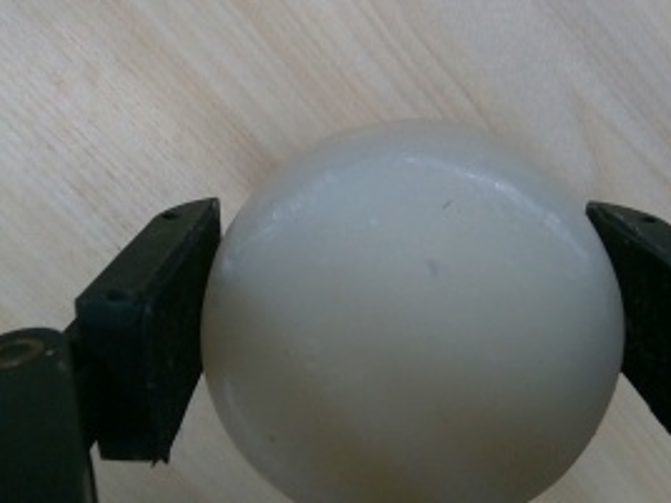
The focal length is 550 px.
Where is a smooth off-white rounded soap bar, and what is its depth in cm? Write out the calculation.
Pixel: (414, 309)
Opposite edges: (204, 312), (622, 312)
Size in pixels = 622 - 204 = 418 px
Physical size: about 6.3 cm
Depth = focal length * physical size / size in pixels = 550 * 6.3 / 418 = 8.3 cm
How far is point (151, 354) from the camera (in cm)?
6.8
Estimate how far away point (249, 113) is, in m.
0.14
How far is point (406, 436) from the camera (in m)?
0.08
